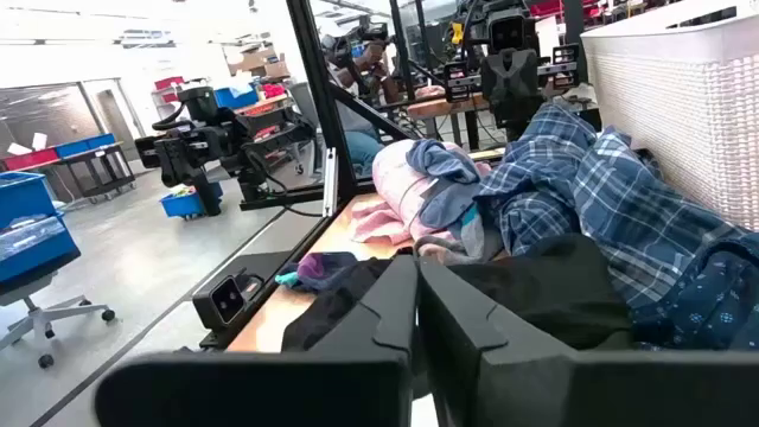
Which side should I shove the black garment at 549,284 from, left or right, so it slides out of the frame across the more distant side edge?
(1) left
(2) right
(2) right

Where would you grab the plaid shirt at 573,184, its left or right side, to pull it in toward the middle of the image?
(1) left
(2) right
(1) left

Starting from the centre of the picture, which direction leads away from the plaid shirt at 573,184, left or right?
(1) left
(2) right
(1) left

